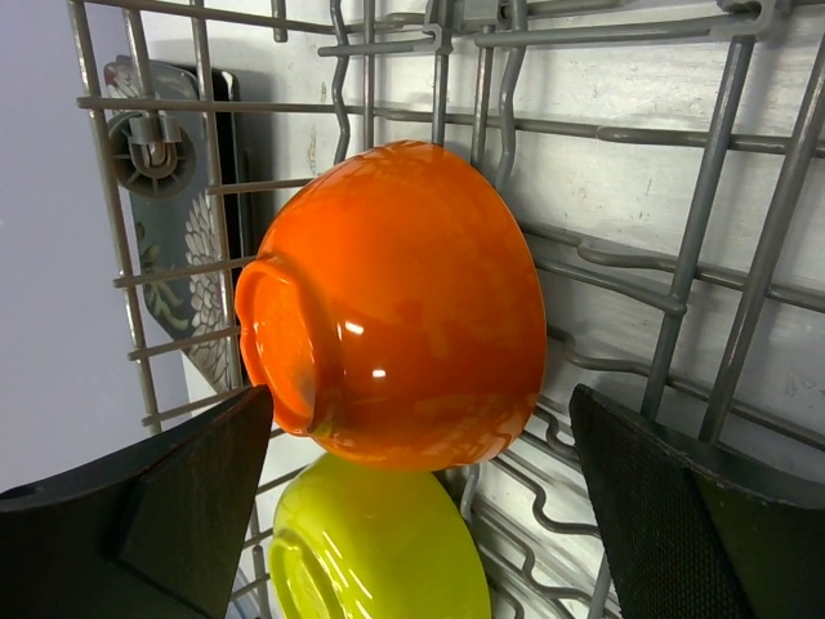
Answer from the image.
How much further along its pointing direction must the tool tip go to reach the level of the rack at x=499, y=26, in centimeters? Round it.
7
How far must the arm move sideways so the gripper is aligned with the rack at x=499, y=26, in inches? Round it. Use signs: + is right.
1
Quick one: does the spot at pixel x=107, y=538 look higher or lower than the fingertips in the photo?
Lower.
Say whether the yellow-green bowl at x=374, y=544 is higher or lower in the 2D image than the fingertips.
Lower.
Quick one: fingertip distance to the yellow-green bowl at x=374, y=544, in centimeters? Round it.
8
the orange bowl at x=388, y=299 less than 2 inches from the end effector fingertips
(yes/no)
Yes.
